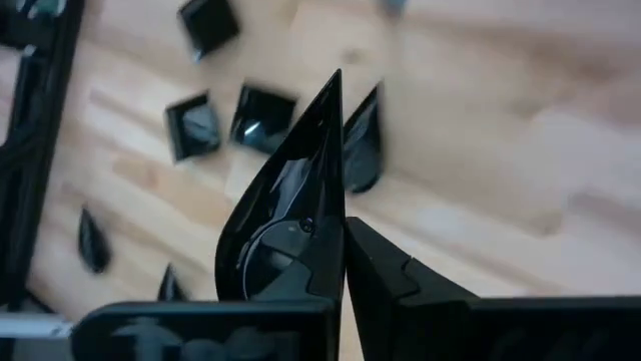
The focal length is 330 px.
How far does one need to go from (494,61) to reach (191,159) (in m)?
0.30

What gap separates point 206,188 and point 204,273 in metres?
0.10

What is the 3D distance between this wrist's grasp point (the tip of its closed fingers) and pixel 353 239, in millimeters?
20

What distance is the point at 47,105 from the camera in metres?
0.42

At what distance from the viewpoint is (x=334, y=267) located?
71 millimetres

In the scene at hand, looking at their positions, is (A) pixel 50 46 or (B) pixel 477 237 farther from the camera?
(A) pixel 50 46

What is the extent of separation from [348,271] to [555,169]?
0.726ft

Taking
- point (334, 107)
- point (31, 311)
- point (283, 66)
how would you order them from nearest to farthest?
point (334, 107), point (283, 66), point (31, 311)

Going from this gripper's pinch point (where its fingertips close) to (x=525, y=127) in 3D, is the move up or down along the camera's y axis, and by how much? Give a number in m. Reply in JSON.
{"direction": "up", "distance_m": 0.056}

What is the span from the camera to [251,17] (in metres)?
0.32

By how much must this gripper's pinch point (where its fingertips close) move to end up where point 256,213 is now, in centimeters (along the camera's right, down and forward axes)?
(-3.5, -0.5, 1.9)

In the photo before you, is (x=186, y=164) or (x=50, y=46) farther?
(x=50, y=46)

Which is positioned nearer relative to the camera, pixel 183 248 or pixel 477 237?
pixel 477 237

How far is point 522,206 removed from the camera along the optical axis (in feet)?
0.81

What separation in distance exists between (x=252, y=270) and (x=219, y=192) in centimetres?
23.7

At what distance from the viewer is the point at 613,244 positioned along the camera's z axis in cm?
22.7

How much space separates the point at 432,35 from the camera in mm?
265

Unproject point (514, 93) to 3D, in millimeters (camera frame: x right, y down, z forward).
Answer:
(148, -63, 245)

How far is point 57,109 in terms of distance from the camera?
0.43m

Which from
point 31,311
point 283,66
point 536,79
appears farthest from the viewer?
point 31,311

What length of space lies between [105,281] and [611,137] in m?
0.55

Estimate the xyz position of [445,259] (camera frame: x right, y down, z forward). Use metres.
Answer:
(0.104, 0.067, 0.269)

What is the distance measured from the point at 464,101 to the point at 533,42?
2.42 inches

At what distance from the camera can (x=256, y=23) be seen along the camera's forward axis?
1.059 feet

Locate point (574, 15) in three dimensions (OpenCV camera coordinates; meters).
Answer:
(0.181, -0.115, 0.229)

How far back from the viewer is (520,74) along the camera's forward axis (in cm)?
24.3

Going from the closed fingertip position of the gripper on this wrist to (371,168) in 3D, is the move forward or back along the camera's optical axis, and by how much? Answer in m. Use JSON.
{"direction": "forward", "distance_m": 0.170}
